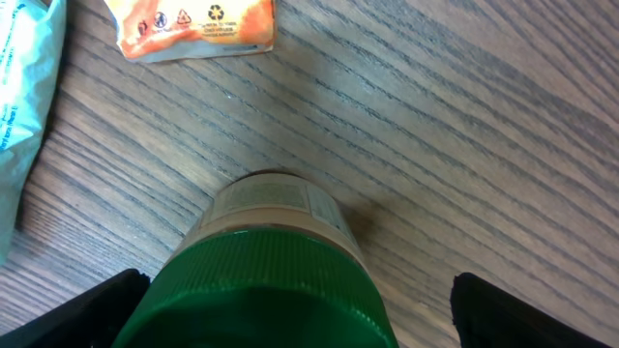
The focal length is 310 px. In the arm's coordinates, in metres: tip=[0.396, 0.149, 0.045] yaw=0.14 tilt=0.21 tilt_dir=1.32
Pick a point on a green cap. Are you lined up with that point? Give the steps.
Green cap: pixel (261, 288)
Spot straight below the gripper: (298, 222)
Gap right in the image ≈ -0.011 m
Gap up in the image ≈ 0.020 m, after correcting for the viewing angle (in raw pixels, the point is below the landing spot)
Image right, in the arm's axes = (cos(yaw), sin(yaw)) = (cos(0.14), sin(0.14)) = (0.990, 0.140)
Image up, in the arm's axes = (-sin(yaw), cos(yaw)) = (-0.140, 0.990)
Move = gap right * image right + gap up * image up = -0.011 * (0.990, 0.140) + 0.020 * (-0.140, 0.990) = (-0.014, 0.018) m
Goal = tip + move = (0.396, 0.149) + (-0.014, 0.018) = (0.382, 0.167) m
Distance to move = sqrt((-0.014)^2 + 0.018^2) = 0.023 m
Lined up (within 0.02 m)? 0.023 >= 0.02, so no
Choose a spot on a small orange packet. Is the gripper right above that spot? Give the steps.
Small orange packet: pixel (170, 29)
Spot straight below the gripper: (298, 222)
Gap right in the image ≈ -0.041 m
Gap up in the image ≈ 0.076 m
Image right, in the arm's axes = (cos(yaw), sin(yaw)) = (cos(0.14), sin(0.14)) = (0.990, 0.140)
Image up, in the arm's axes = (-sin(yaw), cos(yaw)) = (-0.140, 0.990)
Move = gap right * image right + gap up * image up = -0.041 * (0.990, 0.140) + 0.076 * (-0.140, 0.990) = (-0.051, 0.070) m
Goal = tip + move = (0.396, 0.149) + (-0.051, 0.070) = (0.345, 0.219) m
Distance to move = sqrt((-0.051)^2 + 0.070^2) = 0.087 m
Lined up (within 0.02 m)? 0.087 >= 0.02, so no
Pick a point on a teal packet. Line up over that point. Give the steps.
Teal packet: pixel (33, 23)
Spot straight below the gripper: (298, 222)
Gap right in the image ≈ -0.090 m
Gap up in the image ≈ 0.079 m
Image right, in the arm's axes = (cos(yaw), sin(yaw)) = (cos(0.14), sin(0.14)) = (0.990, 0.140)
Image up, in the arm's axes = (-sin(yaw), cos(yaw)) = (-0.140, 0.990)
Move = gap right * image right + gap up * image up = -0.090 * (0.990, 0.140) + 0.079 * (-0.140, 0.990) = (-0.100, 0.066) m
Goal = tip + move = (0.396, 0.149) + (-0.100, 0.066) = (0.296, 0.215) m
Distance to move = sqrt((-0.100)^2 + 0.066^2) = 0.120 m
Lined up before the move (within 0.02 m)? 0.120 >= 0.02, so no
